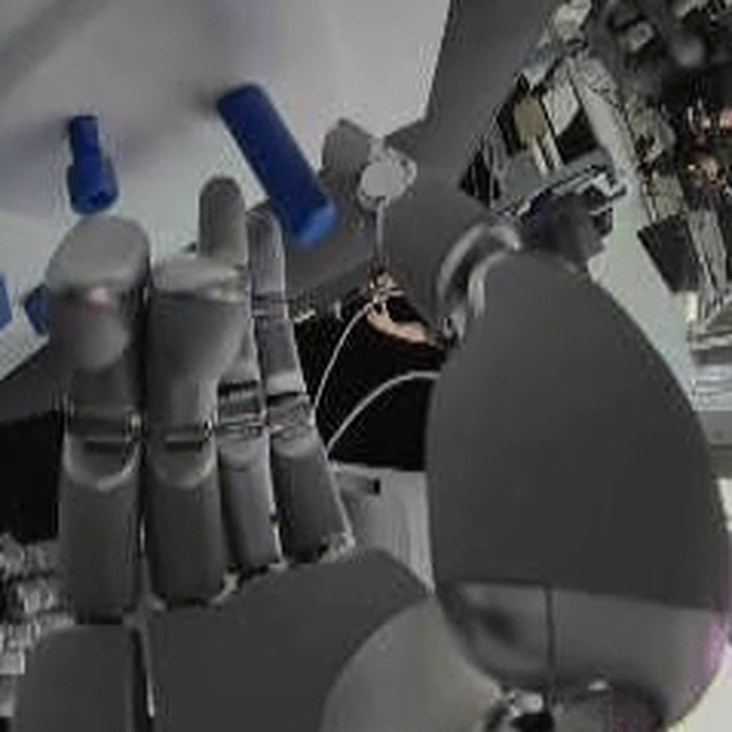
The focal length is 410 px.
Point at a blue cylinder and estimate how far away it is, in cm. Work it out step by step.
Pixel: (292, 188)
Edges: (237, 86), (319, 237)
Apparent size = √((319 − 237)² + (237 − 86)²) = 172 px
True size ≈ 4.9 cm
Depth = focal length × true size ÷ apparent size = 410 × 4.9 ÷ 172 = 11.7 cm
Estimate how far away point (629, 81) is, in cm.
189.9
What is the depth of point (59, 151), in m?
0.097
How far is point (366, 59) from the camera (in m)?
0.149
